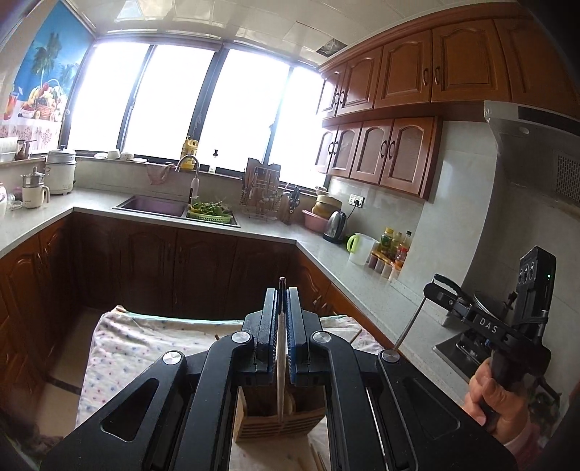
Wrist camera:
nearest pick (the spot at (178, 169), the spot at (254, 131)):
the spot at (178, 169)
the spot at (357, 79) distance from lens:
1.16 m
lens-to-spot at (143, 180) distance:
1.45 m
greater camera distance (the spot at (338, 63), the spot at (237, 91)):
the spot at (237, 91)
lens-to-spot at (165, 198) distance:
1.54 m
